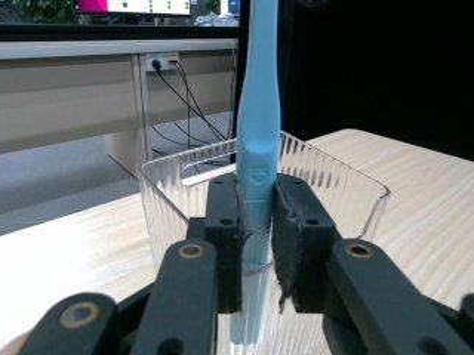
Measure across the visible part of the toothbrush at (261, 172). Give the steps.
Real size ~ 1.2 cm
Opposite edges: (237, 171), (275, 173)
Apparent size = sqrt((275 - 237)**2 + (173 - 171)**2) = 38 px
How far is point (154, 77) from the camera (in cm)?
144.3
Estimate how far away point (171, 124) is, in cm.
192.8
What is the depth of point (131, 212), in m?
0.336
